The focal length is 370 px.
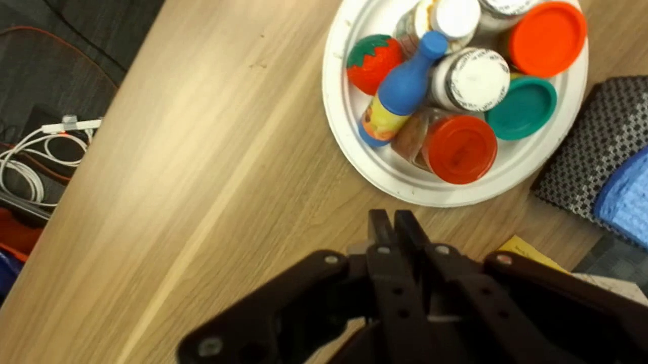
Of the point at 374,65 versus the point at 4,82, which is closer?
the point at 374,65

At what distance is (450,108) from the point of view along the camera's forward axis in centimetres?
26.9

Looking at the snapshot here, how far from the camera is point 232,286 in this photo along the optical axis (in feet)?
1.213

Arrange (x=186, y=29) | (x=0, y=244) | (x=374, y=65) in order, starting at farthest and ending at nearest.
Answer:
(x=0, y=244) → (x=186, y=29) → (x=374, y=65)

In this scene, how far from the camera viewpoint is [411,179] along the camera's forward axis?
0.333 metres

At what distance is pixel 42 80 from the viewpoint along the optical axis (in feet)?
4.361

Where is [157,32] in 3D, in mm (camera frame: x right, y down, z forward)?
(-141, -127, 310)

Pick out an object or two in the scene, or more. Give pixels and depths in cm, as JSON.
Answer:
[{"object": "white plate", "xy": [341, 112], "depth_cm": 31.1}, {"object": "bottles", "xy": [478, 81], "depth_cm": 24.5}, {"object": "orange caps", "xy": [462, 146], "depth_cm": 22.9}, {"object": "worktop", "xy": [183, 203], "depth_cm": 34.7}]

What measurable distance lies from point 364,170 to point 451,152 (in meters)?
0.104

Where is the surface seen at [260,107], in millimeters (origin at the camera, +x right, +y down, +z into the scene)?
(-57, -68, 327)

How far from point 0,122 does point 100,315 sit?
1.429 m

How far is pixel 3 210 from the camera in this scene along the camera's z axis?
1288mm

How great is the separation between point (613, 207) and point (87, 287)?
18.29 inches

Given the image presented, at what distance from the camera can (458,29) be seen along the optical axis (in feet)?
0.743

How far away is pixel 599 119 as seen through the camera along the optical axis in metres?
0.304

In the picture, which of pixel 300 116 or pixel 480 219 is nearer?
pixel 300 116

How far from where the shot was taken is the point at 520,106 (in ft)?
0.921

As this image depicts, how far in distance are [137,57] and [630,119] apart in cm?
39.4
